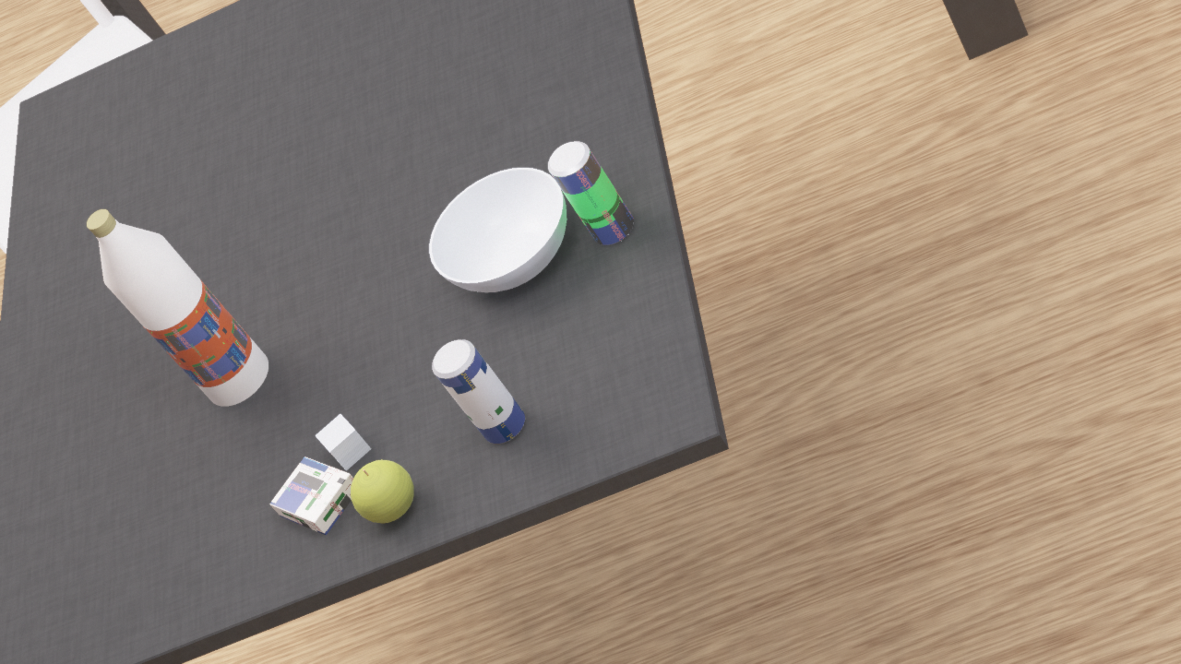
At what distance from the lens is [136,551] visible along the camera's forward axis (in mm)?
2772

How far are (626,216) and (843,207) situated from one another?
111.6 centimetres

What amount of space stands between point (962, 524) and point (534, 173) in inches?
35.40

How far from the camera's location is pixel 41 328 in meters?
3.130

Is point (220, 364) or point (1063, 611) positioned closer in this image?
point (220, 364)

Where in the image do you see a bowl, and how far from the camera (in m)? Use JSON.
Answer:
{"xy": [500, 231], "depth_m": 2.835}

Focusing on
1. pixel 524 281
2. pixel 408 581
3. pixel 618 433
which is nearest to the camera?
pixel 618 433

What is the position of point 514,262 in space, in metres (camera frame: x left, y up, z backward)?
(0.092, 0.084, -2.794)

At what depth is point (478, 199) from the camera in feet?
9.297

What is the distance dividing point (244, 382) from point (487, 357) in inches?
13.02

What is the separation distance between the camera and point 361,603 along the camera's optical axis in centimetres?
369.4

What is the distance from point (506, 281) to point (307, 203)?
45.0 centimetres

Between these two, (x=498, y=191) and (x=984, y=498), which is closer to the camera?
(x=498, y=191)

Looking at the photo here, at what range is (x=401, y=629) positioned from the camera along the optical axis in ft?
11.882

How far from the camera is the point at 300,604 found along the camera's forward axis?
102.73 inches

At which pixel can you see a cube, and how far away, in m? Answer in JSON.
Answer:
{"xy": [343, 442], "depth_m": 2.679}

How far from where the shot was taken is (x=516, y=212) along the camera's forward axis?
2.833 m

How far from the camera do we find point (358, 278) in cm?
290.9

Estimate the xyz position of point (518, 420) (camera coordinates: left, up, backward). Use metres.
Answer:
(0.080, -0.099, -2.607)
